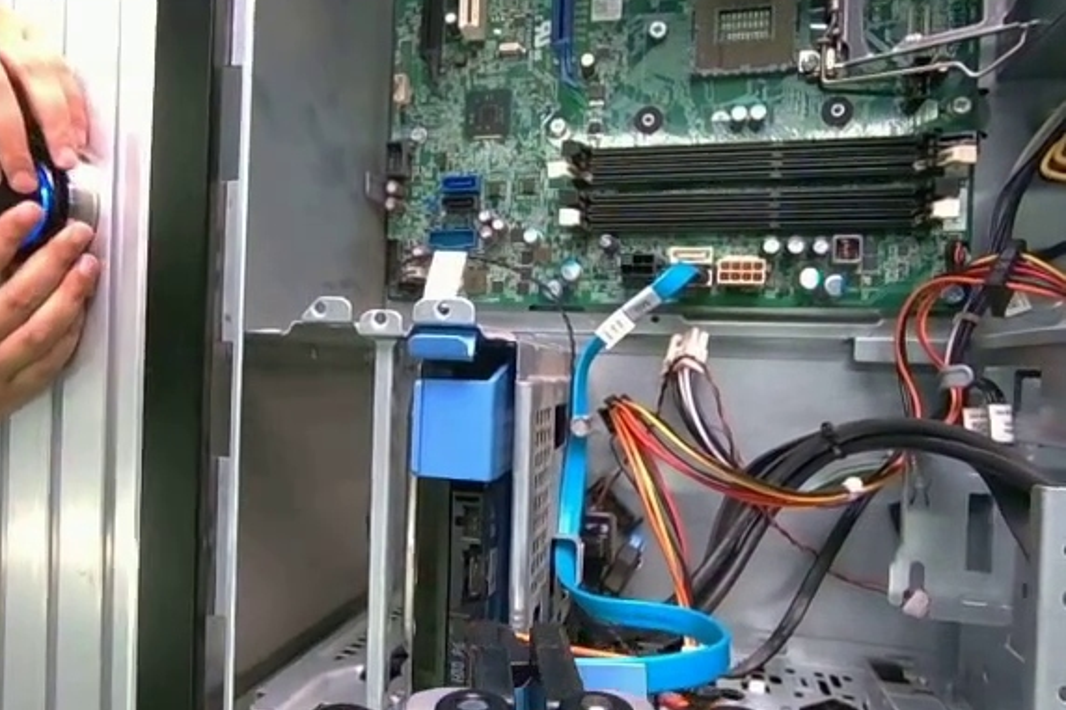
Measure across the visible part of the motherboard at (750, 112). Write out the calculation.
Physical size ≈ 24.7 cm
Endpoints: (394, 112), (983, 112)
Apparent size = 983 - 394 = 589 px
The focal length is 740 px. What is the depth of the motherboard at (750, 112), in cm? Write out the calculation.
Distance = focal length · physical size / apparent size = 740 · 24.7 / 589 = 31.0 cm
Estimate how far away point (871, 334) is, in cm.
30.3
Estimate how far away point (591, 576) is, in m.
0.307
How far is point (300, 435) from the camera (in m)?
0.285
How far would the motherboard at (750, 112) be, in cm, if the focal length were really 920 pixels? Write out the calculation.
Distance = focal length · physical size / apparent size = 920 · 24.7 / 589 = 38.6 cm
